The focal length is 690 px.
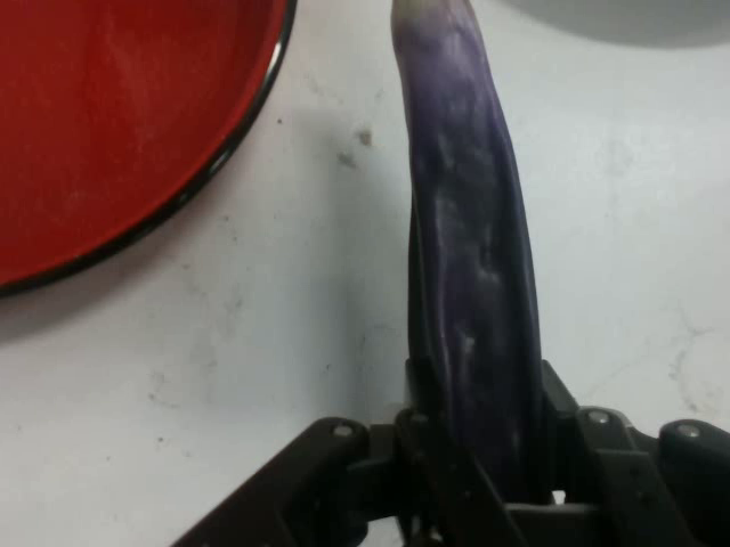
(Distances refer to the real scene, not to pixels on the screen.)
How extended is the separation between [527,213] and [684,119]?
69 mm

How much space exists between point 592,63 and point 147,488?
0.710 ft

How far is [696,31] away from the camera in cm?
26.1

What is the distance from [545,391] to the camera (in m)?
0.16

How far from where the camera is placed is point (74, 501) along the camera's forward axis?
0.23m

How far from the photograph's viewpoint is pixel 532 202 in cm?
24.6

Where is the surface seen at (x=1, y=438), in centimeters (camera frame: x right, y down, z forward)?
(-12.0, 5.5, 22.9)

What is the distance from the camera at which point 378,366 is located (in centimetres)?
23.5

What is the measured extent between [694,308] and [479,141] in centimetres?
12.5

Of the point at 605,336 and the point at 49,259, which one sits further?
the point at 605,336

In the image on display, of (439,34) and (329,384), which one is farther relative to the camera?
(329,384)

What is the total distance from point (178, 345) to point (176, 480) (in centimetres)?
4.4

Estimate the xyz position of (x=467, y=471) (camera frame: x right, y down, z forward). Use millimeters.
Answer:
(16, 32, 110)

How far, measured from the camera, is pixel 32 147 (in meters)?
0.24

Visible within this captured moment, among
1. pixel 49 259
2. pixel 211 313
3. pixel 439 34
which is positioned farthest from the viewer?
pixel 211 313

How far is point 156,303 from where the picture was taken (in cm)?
23.8

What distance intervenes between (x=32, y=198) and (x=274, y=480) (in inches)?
6.64

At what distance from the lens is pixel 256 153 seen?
0.25 m

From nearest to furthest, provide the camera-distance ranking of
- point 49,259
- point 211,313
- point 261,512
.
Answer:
point 261,512
point 49,259
point 211,313

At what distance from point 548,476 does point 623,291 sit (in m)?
0.11

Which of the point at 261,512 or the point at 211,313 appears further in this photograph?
the point at 211,313

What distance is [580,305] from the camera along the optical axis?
240mm

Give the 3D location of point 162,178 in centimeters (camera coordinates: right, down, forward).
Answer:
(-6.8, -3.2, 23.2)
